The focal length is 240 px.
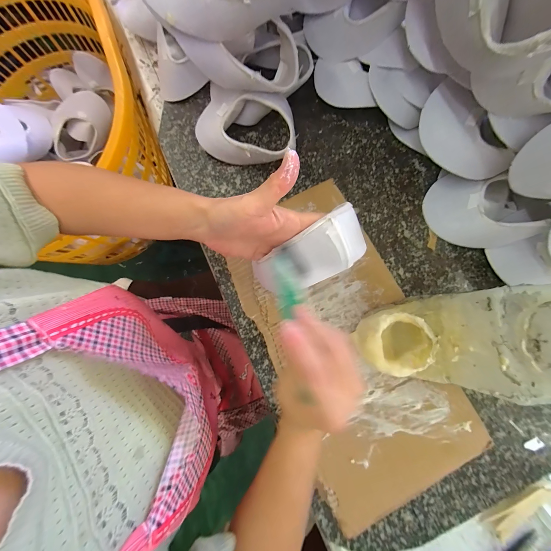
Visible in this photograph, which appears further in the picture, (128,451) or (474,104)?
(474,104)

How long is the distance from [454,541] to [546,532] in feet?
0.378

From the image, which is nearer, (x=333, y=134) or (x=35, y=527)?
(x=35, y=527)

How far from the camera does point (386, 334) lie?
29.0 cm

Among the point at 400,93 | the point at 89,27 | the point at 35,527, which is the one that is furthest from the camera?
the point at 89,27

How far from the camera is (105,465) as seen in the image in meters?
0.173

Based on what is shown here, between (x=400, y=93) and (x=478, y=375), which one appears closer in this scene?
(x=478, y=375)

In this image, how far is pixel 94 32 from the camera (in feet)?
1.774

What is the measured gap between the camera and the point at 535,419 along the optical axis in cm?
30.6

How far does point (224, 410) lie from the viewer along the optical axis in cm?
39.6

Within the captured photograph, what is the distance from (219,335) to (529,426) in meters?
0.450

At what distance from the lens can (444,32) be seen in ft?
0.768

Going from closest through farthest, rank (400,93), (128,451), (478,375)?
1. (128,451)
2. (478,375)
3. (400,93)

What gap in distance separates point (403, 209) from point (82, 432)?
44.1 centimetres

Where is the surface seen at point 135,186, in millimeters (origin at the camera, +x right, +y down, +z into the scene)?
(-132, -85, 224)

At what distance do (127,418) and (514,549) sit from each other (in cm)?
48.8

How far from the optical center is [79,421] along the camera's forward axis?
0.559 feet

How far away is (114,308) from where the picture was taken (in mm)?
235

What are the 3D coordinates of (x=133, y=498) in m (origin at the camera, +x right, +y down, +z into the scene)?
(-0.103, 0.162, 0.172)

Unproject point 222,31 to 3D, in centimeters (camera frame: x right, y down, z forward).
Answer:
(-6.0, -27.6, 26.7)

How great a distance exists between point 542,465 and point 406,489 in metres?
0.176

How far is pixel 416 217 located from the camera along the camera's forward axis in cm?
35.9

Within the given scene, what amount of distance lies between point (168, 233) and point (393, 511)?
1.378ft
